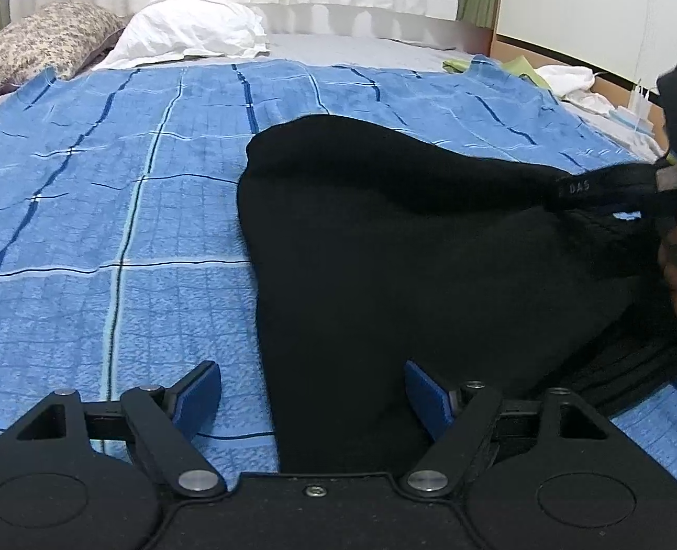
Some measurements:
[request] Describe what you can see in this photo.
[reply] A piece of black fabric, possibly a garment, lies on a bed with a blue checked cover. Pillows are at the far end of the bed, and a black gripper's two jaws reach in from the bottom edge. Another black device, partly in view, is at the right edge by the fabric.
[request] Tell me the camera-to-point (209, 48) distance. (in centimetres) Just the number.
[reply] 84.8
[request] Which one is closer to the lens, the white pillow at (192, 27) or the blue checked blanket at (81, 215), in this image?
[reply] blue checked blanket
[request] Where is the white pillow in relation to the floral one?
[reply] The white pillow is next to the floral one, to its right.
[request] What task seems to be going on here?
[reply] Probably folding or arranging black fabric
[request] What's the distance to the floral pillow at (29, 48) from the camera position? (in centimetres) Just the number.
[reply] 64.3
